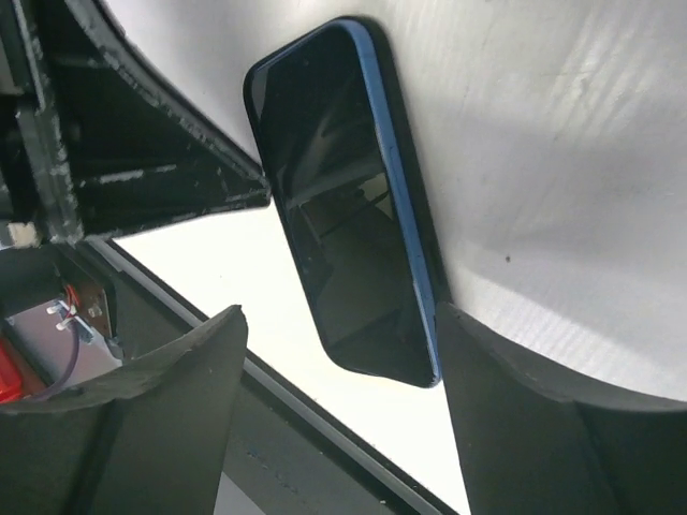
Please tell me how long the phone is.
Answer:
The maximum extent of the phone is roughly 146 mm.
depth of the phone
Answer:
Looking through the camera, the phone is about 164 mm away.
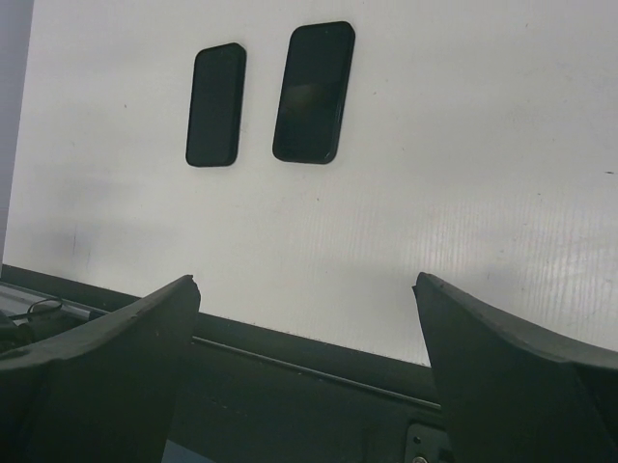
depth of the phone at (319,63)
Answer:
Looking through the camera, the phone at (319,63) is about 396 mm away.
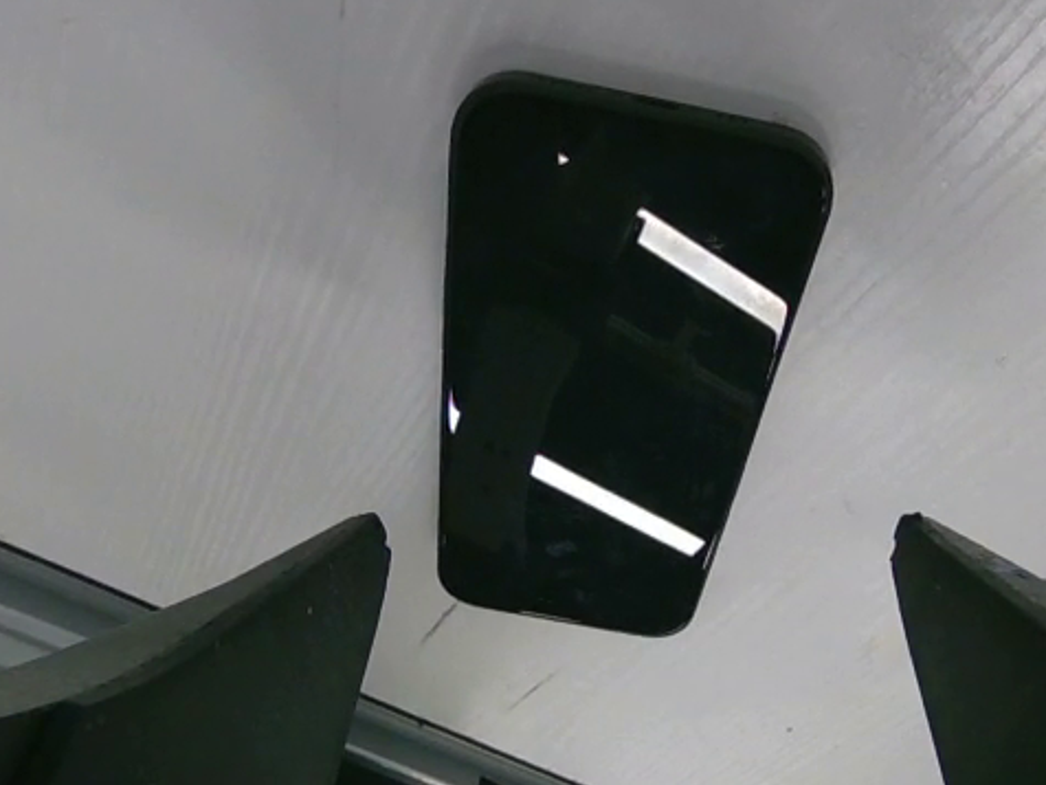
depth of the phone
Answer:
Looking through the camera, the phone is about 164 mm away.
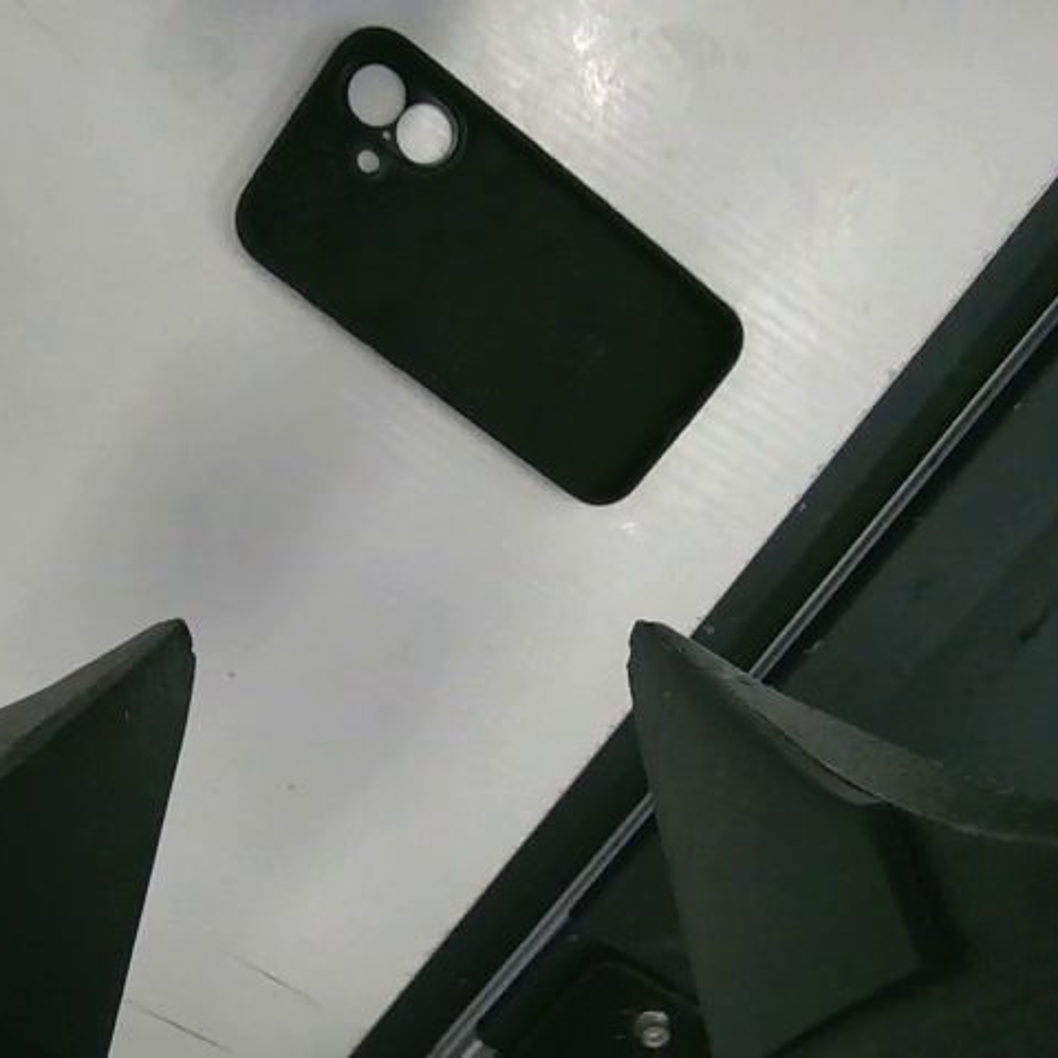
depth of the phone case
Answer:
Looking through the camera, the phone case is about 265 mm away.
